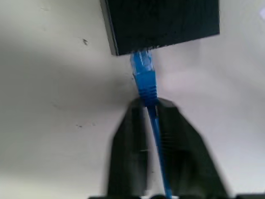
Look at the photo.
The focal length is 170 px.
(1) Which is closer: the surface at 57,7, the surface at 109,106? Answer in a sentence.
Solution: That would be the surface at 57,7.
(2) If you measured from the camera, would the surface at 95,99 or the surface at 116,42 be closer? Answer in a sentence.
Solution: It looks like the surface at 116,42 is nearer.
(3) Identify whichever of the surface at 119,29 and the surface at 73,71 lies farther from the camera. Tell me briefly.
Solution: the surface at 73,71
(4) How far is the surface at 109,106 to the surface at 119,29? Tell me briefly.
Solution: ~52 mm
